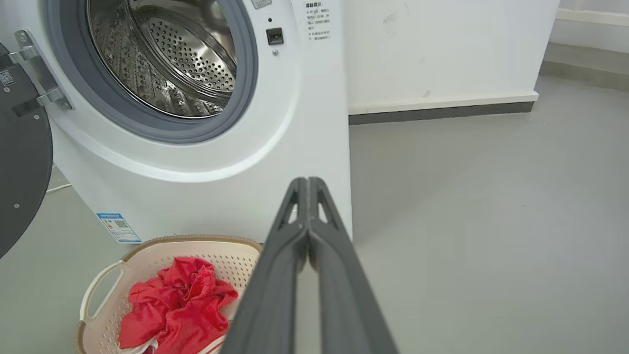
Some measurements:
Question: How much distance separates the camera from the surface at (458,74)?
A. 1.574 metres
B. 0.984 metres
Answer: B.

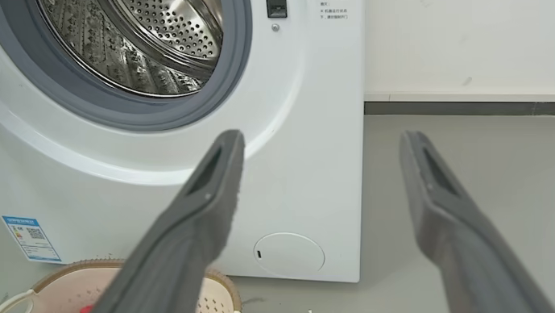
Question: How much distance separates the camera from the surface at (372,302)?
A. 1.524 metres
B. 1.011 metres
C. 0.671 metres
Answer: C.

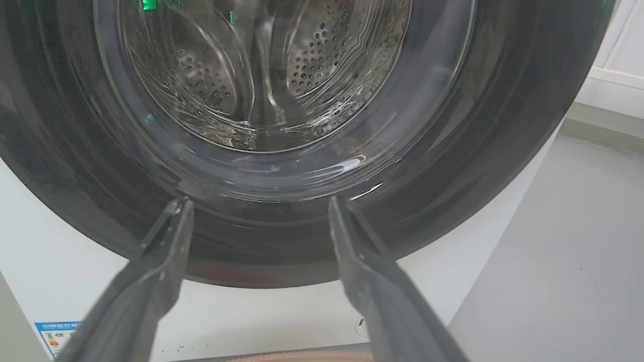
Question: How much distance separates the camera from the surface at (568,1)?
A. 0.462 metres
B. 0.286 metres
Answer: B.

